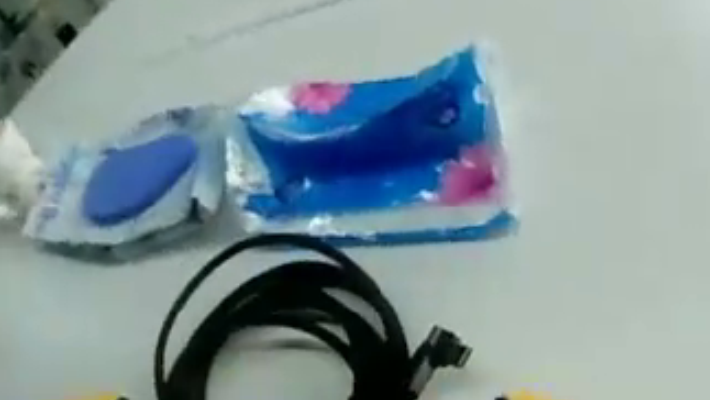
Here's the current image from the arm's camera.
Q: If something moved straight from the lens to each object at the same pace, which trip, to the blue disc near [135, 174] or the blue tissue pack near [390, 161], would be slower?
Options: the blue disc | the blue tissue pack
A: the blue disc
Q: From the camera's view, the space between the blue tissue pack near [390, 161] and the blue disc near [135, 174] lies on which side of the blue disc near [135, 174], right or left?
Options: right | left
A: right
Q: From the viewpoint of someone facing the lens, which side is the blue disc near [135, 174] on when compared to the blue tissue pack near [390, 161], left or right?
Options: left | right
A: right
